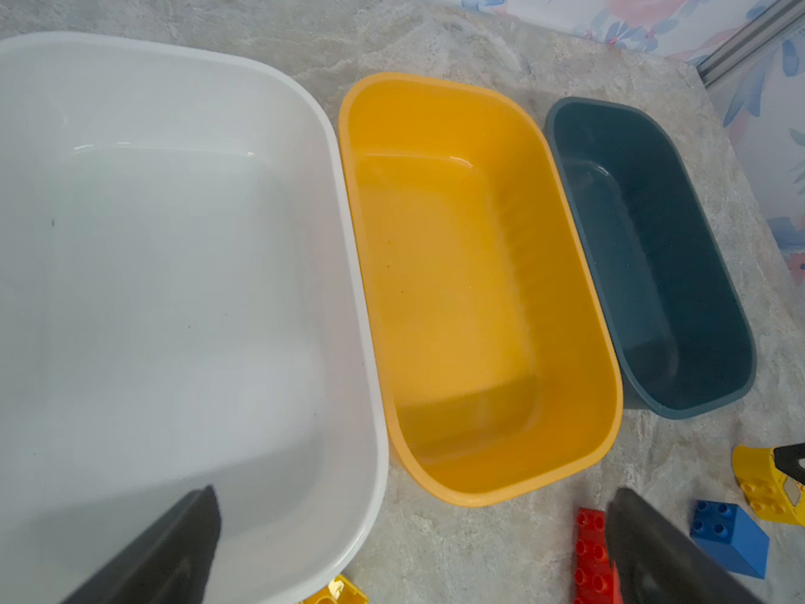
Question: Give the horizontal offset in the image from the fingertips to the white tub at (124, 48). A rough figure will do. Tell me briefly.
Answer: I'd say 138 millimetres to the left.

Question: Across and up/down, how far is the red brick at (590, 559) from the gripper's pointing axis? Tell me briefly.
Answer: Go 123 millimetres to the right and 195 millimetres down.

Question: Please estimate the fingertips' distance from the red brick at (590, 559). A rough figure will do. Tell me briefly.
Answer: I estimate 252 millimetres.

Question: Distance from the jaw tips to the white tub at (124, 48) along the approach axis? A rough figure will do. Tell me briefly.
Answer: Looks like 164 millimetres.

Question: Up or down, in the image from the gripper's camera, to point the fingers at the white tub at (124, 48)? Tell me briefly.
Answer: Go up to aim at the white tub at (124, 48).

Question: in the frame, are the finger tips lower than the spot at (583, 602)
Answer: No.

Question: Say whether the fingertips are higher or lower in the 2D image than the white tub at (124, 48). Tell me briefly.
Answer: In the 2D image, the fingertips appear lower than the white tub at (124, 48).

